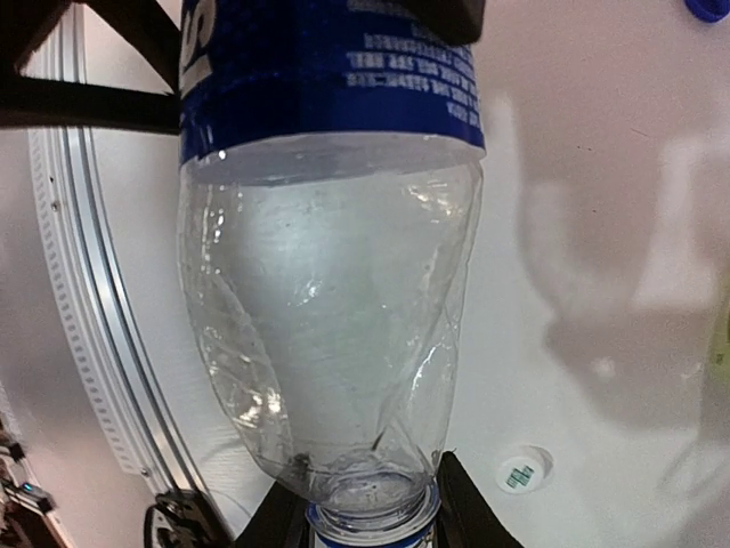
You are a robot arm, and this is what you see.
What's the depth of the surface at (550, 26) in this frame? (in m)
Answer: I'd say 0.167 metres.
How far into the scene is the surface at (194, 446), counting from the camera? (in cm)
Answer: Approximately 28.2 centimetres.
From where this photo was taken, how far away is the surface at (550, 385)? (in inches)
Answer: It's roughly 7.7 inches from the lens.
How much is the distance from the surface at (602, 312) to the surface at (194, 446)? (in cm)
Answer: Approximately 31.4 centimetres.
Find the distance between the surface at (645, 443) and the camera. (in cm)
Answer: The camera is 18.1 centimetres from the surface at (645, 443).
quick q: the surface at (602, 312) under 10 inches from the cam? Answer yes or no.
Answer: yes
